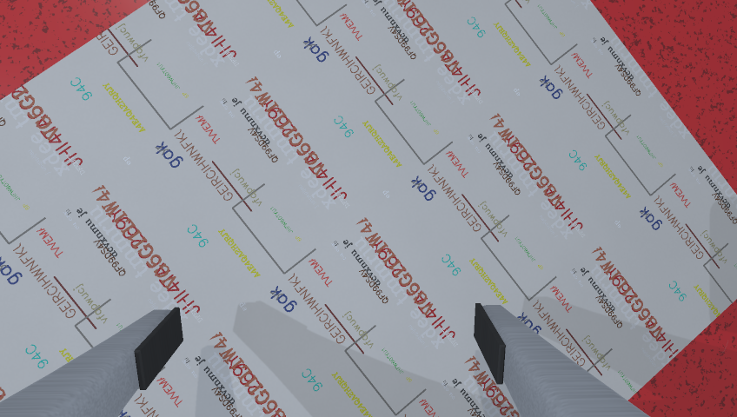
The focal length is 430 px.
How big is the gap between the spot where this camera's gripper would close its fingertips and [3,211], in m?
0.109

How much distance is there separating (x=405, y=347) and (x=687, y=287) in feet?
0.351

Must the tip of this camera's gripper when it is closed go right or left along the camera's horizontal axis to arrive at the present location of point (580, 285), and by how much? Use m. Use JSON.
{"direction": "right", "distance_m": 0.087}

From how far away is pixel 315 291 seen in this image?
0.476ft

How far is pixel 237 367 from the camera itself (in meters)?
0.141

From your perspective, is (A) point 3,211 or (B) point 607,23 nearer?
(A) point 3,211

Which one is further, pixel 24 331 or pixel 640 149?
pixel 640 149

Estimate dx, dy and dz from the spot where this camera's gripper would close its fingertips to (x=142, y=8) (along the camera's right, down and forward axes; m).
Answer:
(-0.064, -0.098, 0.024)

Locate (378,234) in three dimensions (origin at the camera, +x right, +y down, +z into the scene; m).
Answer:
(0.003, 0.009, 0.148)

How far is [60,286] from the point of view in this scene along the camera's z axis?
0.137 meters

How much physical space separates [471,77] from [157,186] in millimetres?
113

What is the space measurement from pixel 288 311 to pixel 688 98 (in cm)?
16.7

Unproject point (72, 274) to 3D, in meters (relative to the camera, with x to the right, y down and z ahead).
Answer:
(-0.094, 0.021, 0.137)

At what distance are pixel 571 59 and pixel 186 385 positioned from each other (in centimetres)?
17.4

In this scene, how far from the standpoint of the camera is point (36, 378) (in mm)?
135

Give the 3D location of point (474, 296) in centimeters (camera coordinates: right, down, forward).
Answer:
(3.7, 3.1, 15.1)

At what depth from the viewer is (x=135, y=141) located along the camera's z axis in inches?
5.57

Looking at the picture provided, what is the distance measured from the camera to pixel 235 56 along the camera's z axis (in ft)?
0.481

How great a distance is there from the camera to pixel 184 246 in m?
0.141

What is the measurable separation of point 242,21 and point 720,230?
0.189m

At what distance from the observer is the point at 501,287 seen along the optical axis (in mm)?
152

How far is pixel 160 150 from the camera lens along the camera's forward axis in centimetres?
14.2

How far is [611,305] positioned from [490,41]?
104 millimetres
